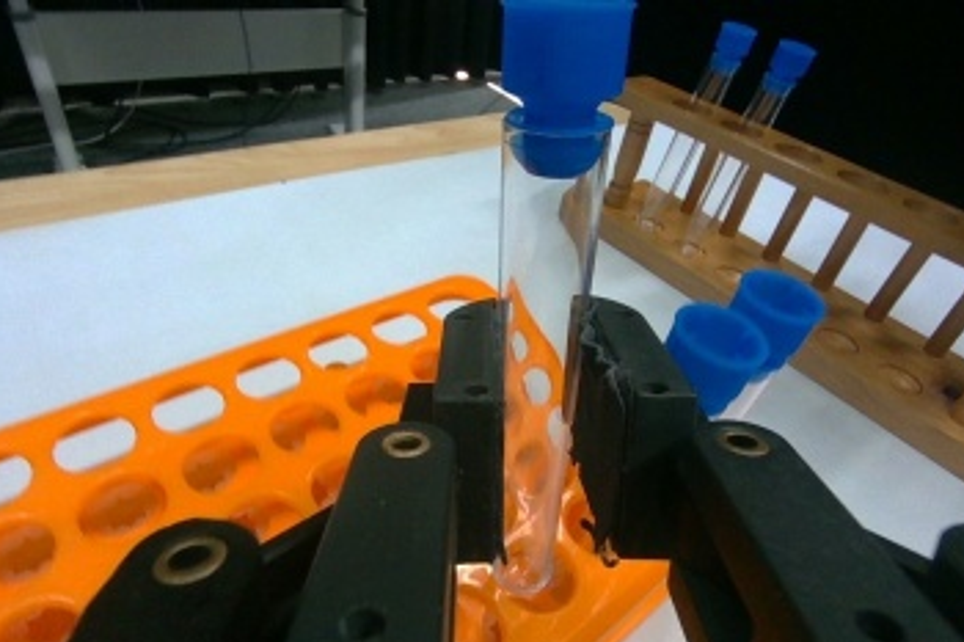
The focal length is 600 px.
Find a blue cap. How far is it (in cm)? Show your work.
Location: (714, 343)
Endpoints: (693, 304), (742, 387)
Apparent size = √((742 − 693)² + (387 − 304)²) = 96 px
Physical size ≈ 1.7 cm
Depth = focal length × physical size / apparent size = 600 × 1.7 / 96 = 10.6 cm
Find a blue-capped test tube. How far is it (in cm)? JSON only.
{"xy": [736, 37], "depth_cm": 27.7}
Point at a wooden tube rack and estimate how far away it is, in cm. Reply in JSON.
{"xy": [954, 406], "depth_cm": 25.6}
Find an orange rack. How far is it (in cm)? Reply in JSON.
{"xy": [221, 442], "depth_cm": 15.4}
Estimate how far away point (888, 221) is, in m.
0.241
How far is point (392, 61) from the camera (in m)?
2.252
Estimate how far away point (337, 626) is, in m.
0.048
